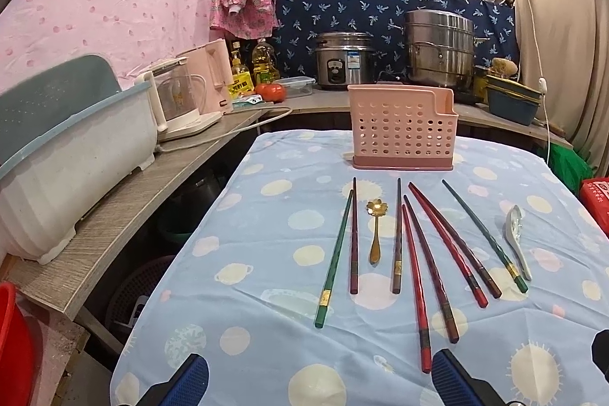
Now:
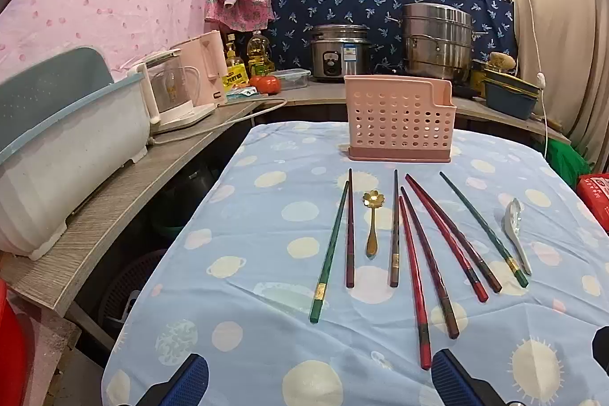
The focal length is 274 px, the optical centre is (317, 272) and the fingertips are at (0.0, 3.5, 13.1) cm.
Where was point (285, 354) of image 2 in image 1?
[290, 358]
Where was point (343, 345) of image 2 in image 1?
[347, 349]
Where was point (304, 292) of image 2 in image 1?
[309, 299]
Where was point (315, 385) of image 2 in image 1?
[320, 388]
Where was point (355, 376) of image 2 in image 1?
[358, 379]
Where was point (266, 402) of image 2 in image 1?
[272, 404]
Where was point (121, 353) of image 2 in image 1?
[130, 357]
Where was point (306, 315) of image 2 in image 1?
[312, 320]
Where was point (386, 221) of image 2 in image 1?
[389, 229]
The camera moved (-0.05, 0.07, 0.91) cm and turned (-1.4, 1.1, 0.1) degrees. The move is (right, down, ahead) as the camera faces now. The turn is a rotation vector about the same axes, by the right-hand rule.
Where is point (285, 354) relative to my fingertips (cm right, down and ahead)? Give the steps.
Match in image 1: (290, 358)
Lens distortion: small
With the camera's turn undone = (290, 358) rotated by (1.4, -1.1, -0.1) degrees = (285, 351)
Parallax in y = 351 - 354 = -3 px, too small to triangulate
Estimated depth ≈ 21.5 cm
Right of the camera ≈ -2.6 cm
Down from the camera ≈ 6.7 cm
From the fingertips = (right, down, depth) - fingertips = (-2.6, 6.7, 21.5) - (0.0, 3.5, 13.1) = (-2.6, 3.2, 8.4) cm
Is that point where the fingertips would close? no
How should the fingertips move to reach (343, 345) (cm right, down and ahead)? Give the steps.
Match in image 1: (347, 349)
Lens distortion: small
With the camera's turn undone = (347, 349) rotated by (1.4, -1.1, -0.1) degrees = (342, 342)
Parallax in y = 342 - 345 = -3 px, too small to triangulate
Estimated depth ≈ 21.6 cm
Right of the camera ≈ 2.1 cm
Down from the camera ≈ 5.9 cm
From the fingertips = (right, down, depth) - fingertips = (2.1, 5.9, 21.6) - (0.0, 3.5, 13.1) = (2.1, 2.4, 8.5) cm
Is that point where the fingertips would close? no
